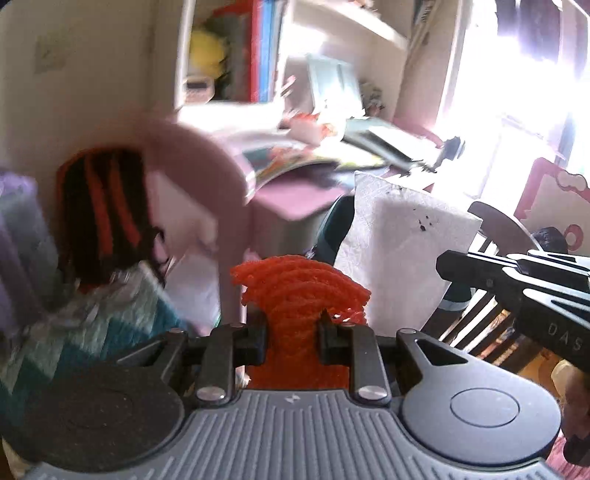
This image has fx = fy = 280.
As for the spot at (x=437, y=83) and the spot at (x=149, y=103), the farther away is the spot at (x=437, y=83).
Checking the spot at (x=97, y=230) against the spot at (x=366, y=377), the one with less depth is the spot at (x=366, y=377).
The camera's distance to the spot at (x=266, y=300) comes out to 12 cm.
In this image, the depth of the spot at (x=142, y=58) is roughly 52 cm.
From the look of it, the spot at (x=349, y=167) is 52 cm from the camera.
